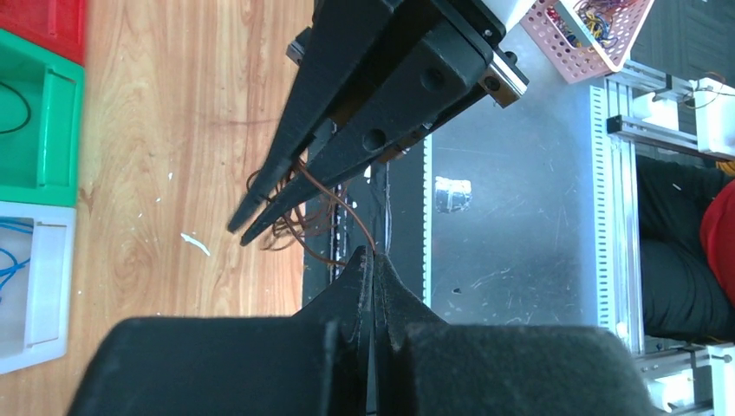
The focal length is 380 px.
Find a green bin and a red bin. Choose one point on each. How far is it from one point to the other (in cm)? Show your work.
Green bin: pixel (42, 77), depth ~ 31.2 cm
Red bin: pixel (44, 21), depth ~ 29.7 cm
Gap across the image ~ 4.3 cm
Depth gap = 31.2 - 29.7 = 1.5 cm
Straight-line distance = sqrt(gap across the image**2 + depth gap**2) = sqrt(4.3**2 + 1.5**2) = 4.6 cm
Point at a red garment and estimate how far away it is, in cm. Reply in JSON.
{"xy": [718, 221], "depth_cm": 79.5}
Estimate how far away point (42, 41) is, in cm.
28.7
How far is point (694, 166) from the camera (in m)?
0.890
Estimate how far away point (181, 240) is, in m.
0.367
